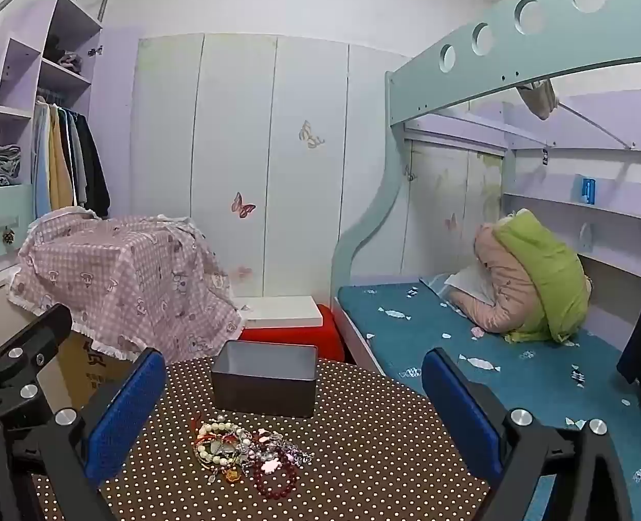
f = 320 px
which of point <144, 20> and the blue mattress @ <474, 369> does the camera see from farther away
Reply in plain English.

As for point <144, 20> and the blue mattress @ <474, 369>, the farther away is point <144, 20>.

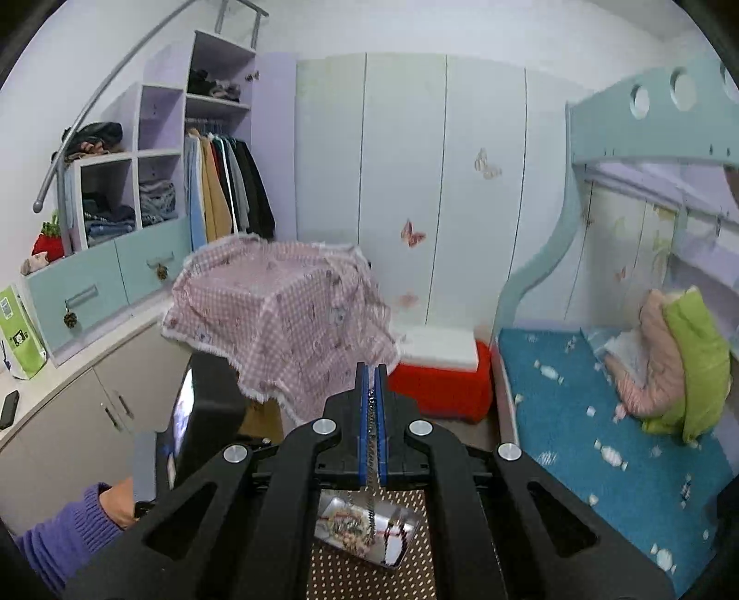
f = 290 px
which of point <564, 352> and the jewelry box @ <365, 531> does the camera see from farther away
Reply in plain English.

As for point <564, 352> and the jewelry box @ <365, 531>, the farther away is point <564, 352>.

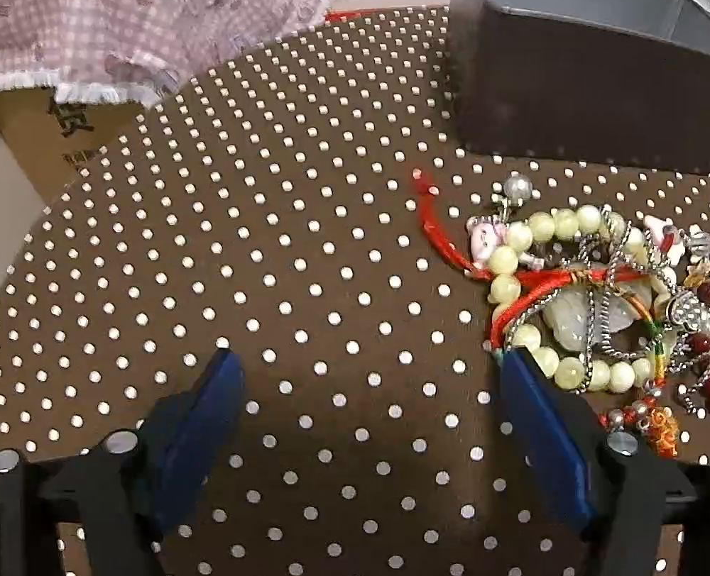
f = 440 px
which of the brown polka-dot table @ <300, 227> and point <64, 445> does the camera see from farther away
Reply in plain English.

As for the brown polka-dot table @ <300, 227> and point <64, 445>, the farther away is the brown polka-dot table @ <300, 227>.

